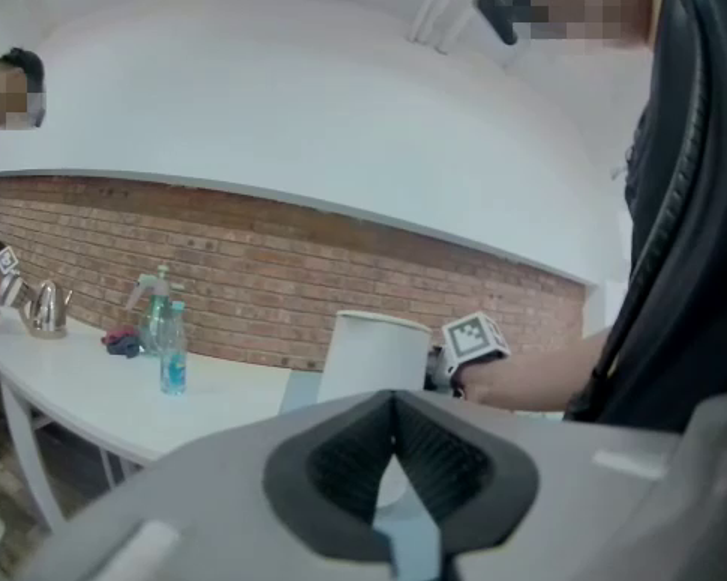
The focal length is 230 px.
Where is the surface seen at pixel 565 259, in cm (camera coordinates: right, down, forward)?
(126.7, -18.0, 111.4)

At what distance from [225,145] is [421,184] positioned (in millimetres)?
822

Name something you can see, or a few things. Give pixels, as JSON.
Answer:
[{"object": "kettle", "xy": [48, 312]}]

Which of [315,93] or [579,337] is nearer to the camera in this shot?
[315,93]

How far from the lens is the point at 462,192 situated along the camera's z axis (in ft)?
3.120

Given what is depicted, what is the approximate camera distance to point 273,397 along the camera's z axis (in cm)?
57.8

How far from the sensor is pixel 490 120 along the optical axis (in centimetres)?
104.3

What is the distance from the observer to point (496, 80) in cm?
111.3

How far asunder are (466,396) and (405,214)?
74.8cm

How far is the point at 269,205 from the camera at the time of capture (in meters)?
0.875

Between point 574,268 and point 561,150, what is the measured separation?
38.58 inches

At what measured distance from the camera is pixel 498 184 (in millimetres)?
1012

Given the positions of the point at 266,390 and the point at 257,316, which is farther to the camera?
the point at 257,316

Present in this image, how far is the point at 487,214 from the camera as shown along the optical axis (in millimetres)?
978

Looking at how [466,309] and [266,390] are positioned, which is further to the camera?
[466,309]

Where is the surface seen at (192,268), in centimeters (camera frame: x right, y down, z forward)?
(-68.0, -7.9, 79.0)

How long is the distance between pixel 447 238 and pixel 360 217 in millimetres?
405

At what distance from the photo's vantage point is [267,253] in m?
0.867
